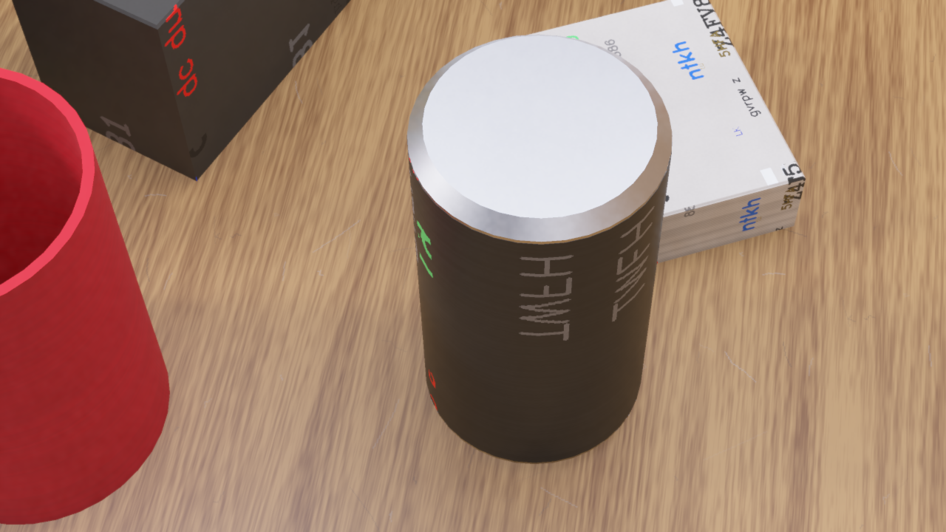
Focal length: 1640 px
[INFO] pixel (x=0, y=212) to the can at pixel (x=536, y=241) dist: 0.180 meters
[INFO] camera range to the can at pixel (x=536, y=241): 0.390 meters
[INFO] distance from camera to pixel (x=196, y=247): 0.535 meters
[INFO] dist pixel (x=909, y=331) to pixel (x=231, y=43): 0.234 meters
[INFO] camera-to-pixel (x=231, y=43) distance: 0.530 meters
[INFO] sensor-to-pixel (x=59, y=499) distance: 0.472 meters
